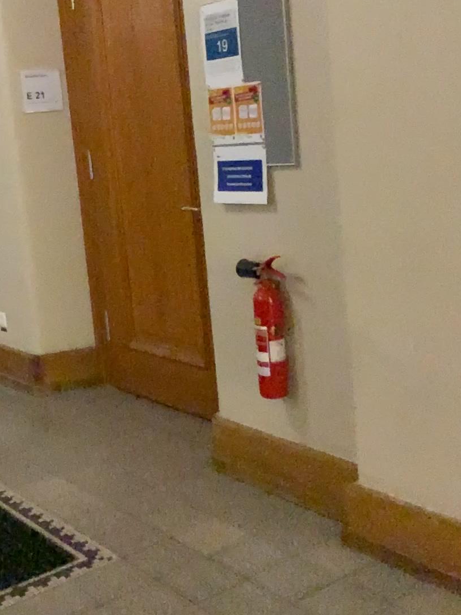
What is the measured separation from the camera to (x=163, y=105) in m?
4.12

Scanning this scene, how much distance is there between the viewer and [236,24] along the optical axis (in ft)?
10.3

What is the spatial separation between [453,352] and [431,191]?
1.49 ft

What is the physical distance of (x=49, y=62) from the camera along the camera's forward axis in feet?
15.4

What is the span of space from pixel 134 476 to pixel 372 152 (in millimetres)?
1762

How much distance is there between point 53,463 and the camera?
391 cm

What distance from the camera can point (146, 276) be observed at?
452 cm

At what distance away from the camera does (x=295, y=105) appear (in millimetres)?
3053

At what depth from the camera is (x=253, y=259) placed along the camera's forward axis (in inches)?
130

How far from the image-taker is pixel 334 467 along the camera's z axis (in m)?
3.19

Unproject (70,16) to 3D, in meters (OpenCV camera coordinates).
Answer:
(-0.85, -1.54, 4.67)

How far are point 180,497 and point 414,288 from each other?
4.43 ft

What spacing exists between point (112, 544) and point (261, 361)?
33.0 inches

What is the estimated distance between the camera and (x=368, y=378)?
111 inches

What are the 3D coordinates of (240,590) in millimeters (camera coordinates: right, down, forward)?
(27, 843, 2776)

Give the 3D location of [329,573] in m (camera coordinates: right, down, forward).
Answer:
(0.30, 0.81, 2.85)

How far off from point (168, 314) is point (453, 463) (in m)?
2.04
